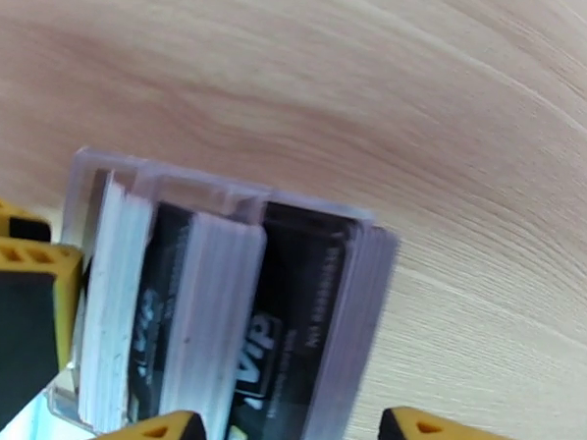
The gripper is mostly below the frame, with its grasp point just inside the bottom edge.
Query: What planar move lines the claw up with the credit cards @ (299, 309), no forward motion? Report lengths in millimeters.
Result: Right 1 mm; up 14 mm.
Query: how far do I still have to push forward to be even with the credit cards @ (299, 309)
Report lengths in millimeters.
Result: About 30 mm.
